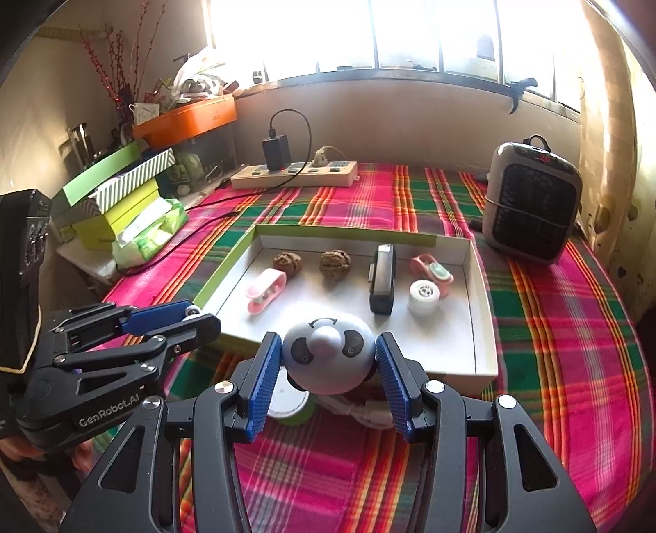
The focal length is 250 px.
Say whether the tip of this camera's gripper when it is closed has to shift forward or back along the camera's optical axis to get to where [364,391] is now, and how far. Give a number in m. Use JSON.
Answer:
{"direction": "forward", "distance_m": 0.036}

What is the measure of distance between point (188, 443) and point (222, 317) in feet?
0.410

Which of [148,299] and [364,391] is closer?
[364,391]

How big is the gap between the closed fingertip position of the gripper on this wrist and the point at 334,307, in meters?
0.098

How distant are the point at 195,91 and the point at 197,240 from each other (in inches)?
14.03

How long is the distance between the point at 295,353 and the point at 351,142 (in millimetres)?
544

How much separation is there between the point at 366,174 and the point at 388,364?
445 mm

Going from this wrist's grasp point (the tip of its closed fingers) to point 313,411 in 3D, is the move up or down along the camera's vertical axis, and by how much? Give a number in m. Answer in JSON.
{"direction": "down", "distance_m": 0.059}

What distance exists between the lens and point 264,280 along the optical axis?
0.227m

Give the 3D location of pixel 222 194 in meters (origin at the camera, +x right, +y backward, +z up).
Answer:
(-0.220, -0.489, 0.173)

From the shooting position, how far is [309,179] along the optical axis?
435mm

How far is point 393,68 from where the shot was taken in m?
0.393

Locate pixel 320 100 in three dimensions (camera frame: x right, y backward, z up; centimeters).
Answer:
(-1.1, -48.4, 40.4)

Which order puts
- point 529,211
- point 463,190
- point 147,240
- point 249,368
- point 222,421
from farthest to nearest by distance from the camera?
point 463,190, point 147,240, point 529,211, point 249,368, point 222,421

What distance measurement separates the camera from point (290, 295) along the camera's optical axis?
244 millimetres

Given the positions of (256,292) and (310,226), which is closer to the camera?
(256,292)

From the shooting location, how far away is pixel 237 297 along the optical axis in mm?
248

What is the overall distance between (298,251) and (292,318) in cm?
9.8

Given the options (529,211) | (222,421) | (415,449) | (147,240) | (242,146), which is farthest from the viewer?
(242,146)

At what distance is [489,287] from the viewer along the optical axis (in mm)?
221

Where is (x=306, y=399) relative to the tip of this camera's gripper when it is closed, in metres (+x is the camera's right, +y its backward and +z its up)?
(-0.013, -0.009, -0.038)

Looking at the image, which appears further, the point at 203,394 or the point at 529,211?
the point at 529,211

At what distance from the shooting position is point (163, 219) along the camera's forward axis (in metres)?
0.350

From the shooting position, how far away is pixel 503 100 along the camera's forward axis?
332 millimetres

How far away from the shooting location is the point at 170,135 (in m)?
0.426

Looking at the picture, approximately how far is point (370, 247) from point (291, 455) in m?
0.208

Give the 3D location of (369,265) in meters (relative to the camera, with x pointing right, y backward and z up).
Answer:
(0.045, -0.260, 0.010)
